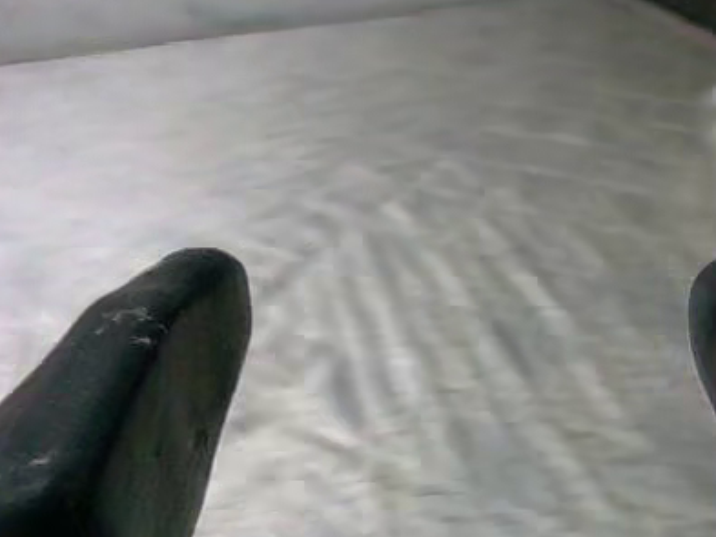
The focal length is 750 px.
[request] How far back is the surface at (532, 306) relative to the surface at (439, 526), as seen by the camera? (in inches)
[reply] 6.9 inches
[request] I'd like the distance from the camera to the surface at (115, 181). (in inches)
[reply] 37.1 inches
[request] Find the depth of the surface at (374, 141). (in inches)
[reply] 38.4 inches
